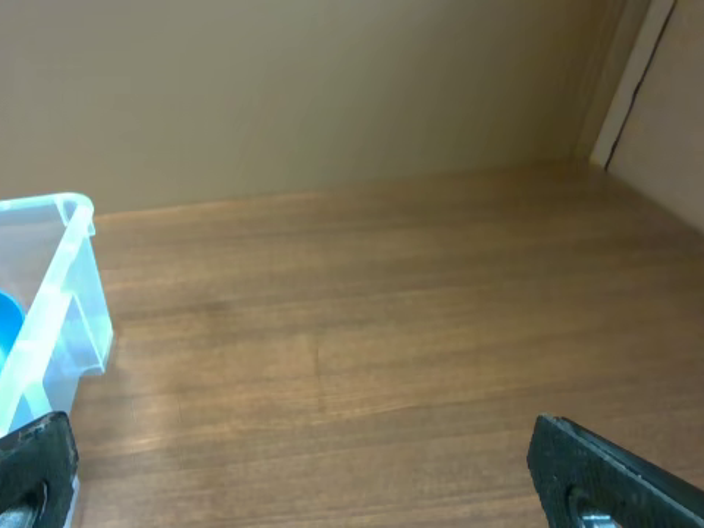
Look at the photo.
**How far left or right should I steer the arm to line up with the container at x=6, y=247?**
Left: 27.3cm

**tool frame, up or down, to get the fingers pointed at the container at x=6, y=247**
Down

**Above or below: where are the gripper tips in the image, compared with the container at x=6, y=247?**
Below

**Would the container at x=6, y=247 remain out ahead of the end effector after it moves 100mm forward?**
Yes

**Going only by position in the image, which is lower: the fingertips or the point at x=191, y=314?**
The fingertips

